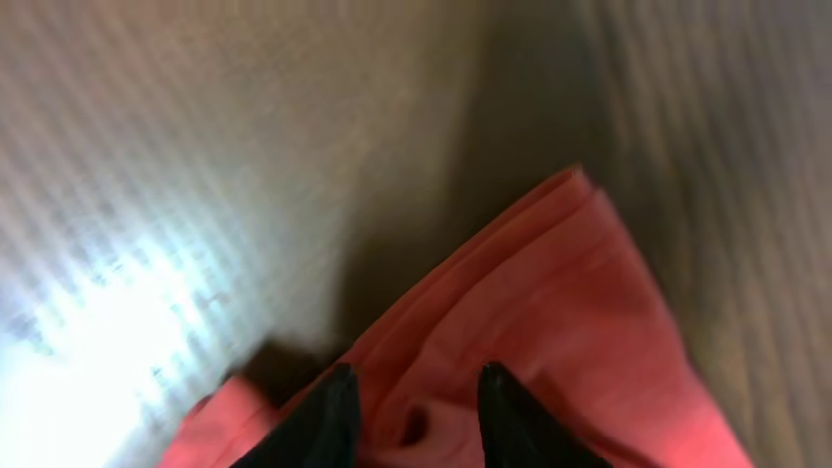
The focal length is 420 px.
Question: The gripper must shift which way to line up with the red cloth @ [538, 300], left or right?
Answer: right

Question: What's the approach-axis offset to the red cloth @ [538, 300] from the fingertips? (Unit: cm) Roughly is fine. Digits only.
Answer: 4

